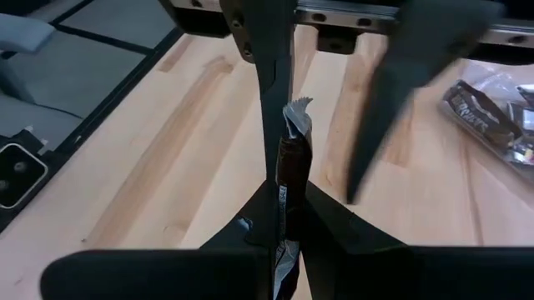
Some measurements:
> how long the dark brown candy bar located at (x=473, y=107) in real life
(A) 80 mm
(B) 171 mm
(A) 80 mm
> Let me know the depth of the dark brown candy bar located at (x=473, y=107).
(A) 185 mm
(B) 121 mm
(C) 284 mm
(C) 284 mm
